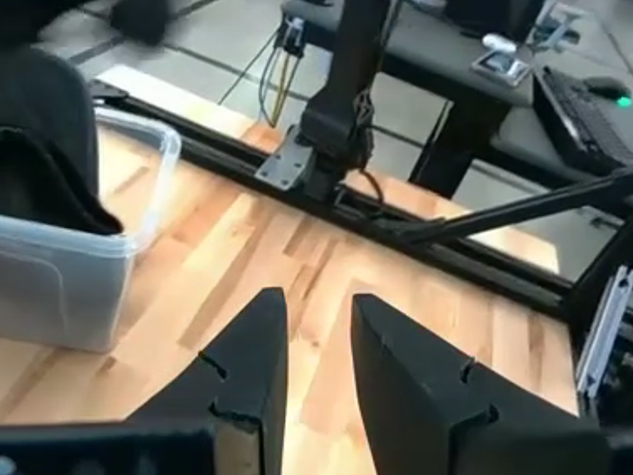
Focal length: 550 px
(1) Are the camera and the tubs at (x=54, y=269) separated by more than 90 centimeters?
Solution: no
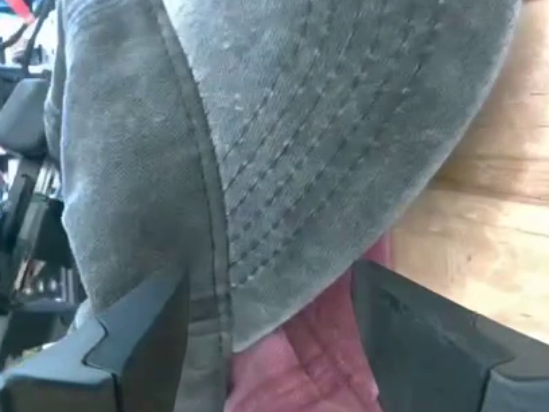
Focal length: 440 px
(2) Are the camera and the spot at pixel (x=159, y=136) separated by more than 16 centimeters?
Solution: no
